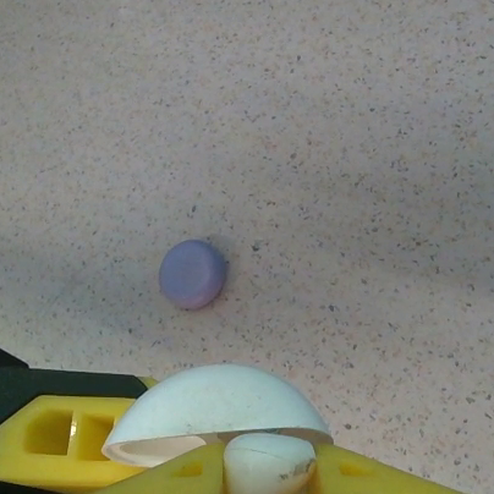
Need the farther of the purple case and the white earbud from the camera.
The purple case.
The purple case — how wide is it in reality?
Around 4.9 centimeters.
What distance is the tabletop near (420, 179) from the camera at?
Around 30.9 centimeters.
